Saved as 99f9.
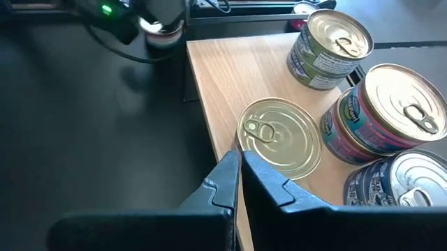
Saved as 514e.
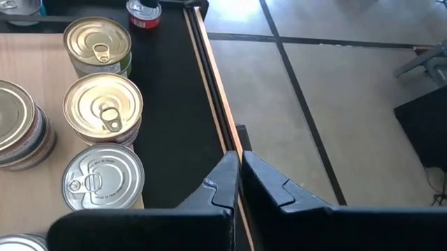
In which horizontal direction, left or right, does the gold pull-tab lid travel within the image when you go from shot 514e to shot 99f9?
right

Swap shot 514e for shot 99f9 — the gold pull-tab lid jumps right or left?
right

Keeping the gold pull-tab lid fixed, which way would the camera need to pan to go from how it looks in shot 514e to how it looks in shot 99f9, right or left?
left

